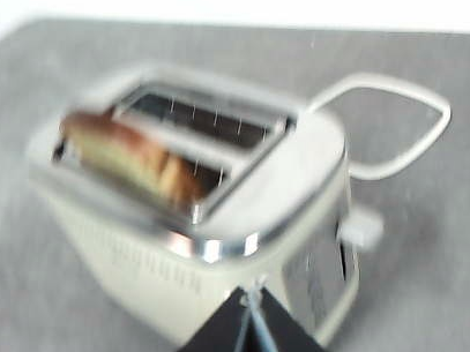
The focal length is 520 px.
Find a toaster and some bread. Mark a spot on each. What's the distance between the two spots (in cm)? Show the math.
Toaster: at (275, 223), depth ≈ 31.5 cm
Bread: at (113, 148), depth ≈ 34.6 cm
Gap across the image ≈ 11.7 cm
Depth gap = 34.6 − 31.5 = 3.1 cm
Distance = √(gap across the image² + depth gap²) = √(11.7² + 3.1²) = 12.1 cm
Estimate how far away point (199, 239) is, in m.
0.32
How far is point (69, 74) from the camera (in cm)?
88.2
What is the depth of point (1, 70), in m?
0.94
